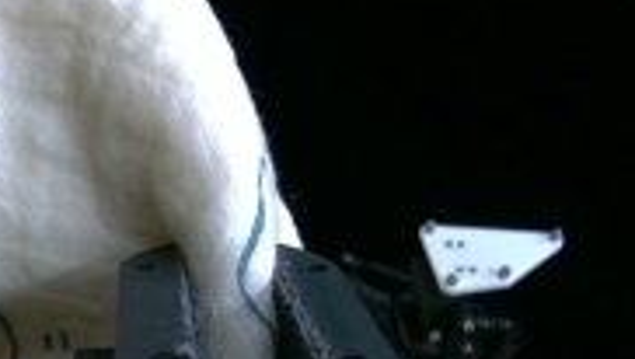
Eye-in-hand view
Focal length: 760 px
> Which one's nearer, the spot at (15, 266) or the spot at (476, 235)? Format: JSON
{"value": "spot at (15, 266)"}
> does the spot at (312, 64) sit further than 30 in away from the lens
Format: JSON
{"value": true}
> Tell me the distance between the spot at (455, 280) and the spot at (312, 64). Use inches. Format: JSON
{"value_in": 35.0}
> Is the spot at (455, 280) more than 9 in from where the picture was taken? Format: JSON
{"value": true}
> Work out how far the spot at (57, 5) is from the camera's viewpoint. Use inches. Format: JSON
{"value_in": 3.6}
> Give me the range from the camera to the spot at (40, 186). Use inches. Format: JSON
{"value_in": 3.5}
